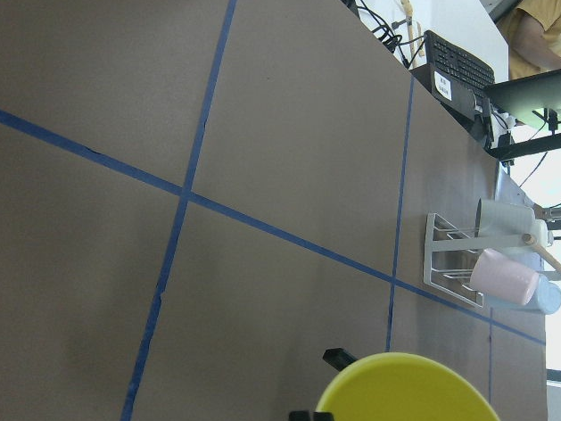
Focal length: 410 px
**the depth at point <466, 103>?
A: 1.062 m
B: 0.488 m**
A

**Need the farther of point <249, 408> and point <140, 334> from the camera.
A: point <140, 334>
B: point <249, 408>**
B

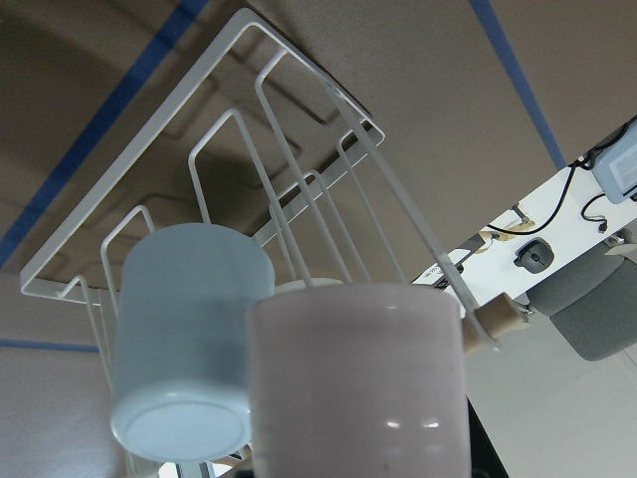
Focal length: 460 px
**the depth at point <134, 385>?
A: 0.164 m
B: 0.337 m**
A

**Need the farther of point <595, 125> and point <268, 276> from the camera.
A: point <268, 276>
B: point <595, 125>**
B

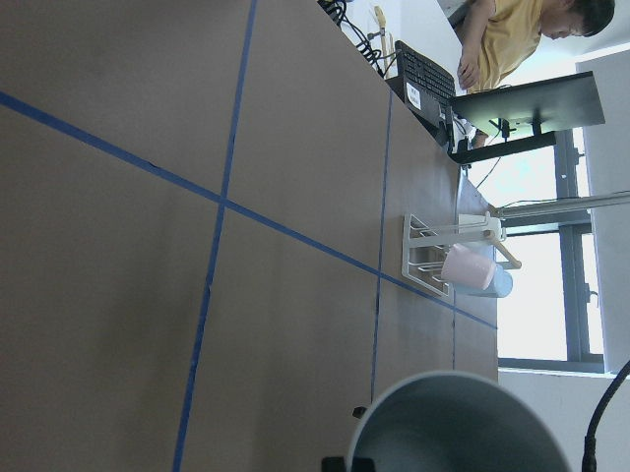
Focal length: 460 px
**the depth at point <248, 204>?
A: 0.943 m
B: 0.349 m
C: 0.574 m**
C

**Need the farther of point <208, 246> and point <352, 357> from the camera.
A: point <352, 357>
B: point <208, 246>**
A

